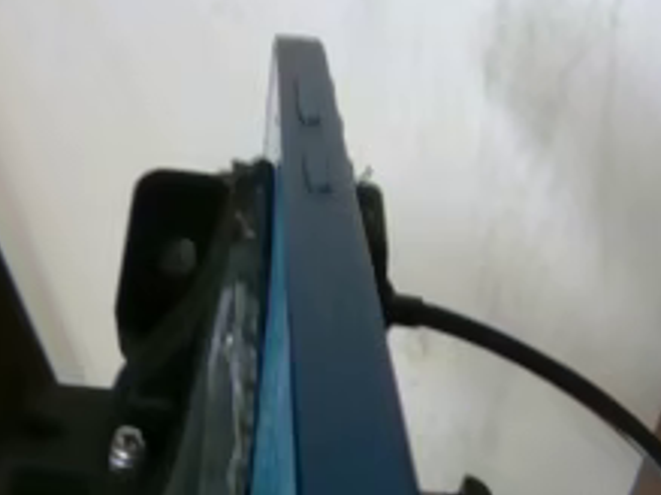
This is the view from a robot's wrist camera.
Q: Range to the surface at (x=22, y=67)? Reply in plain English.
A: The distance from the camera to the surface at (x=22, y=67) is 39.7 centimeters.
Q: Looking at this photo, what's the depth of the surface at (x=611, y=267)? Reply in plain English.
A: From the viewpoint of this photo, the surface at (x=611, y=267) is 56.3 centimeters away.
Q: which of the surface at (x=13, y=61) and the surface at (x=574, y=218) does the camera see from farther away
Reply in plain English.
A: Given the surface at (x=13, y=61) and the surface at (x=574, y=218), the farther one from the lens is the surface at (x=574, y=218).
Q: For this image, determine the depth of the surface at (x=499, y=49). Reply in plain English.
A: The range from the camera to the surface at (x=499, y=49) is 43.5 centimeters.
Q: How much distance lies between the surface at (x=611, y=267) and the surface at (x=173, y=92), point to point? Reply in plain English.
A: The real-world distance between the surface at (x=611, y=267) and the surface at (x=173, y=92) is approximately 27.8 centimeters.
Q: Any idea how far the surface at (x=22, y=67) is from the surface at (x=13, y=61)? Reply in plain English.
A: In the real scene, the surface at (x=22, y=67) and the surface at (x=13, y=61) are separated by 0.5 centimeters, point to point.
Q: how far away is the surface at (x=173, y=92) from the camera in this shot
Reply in plain English.
A: Measured from the camera, the surface at (x=173, y=92) is 42.0 centimeters away.
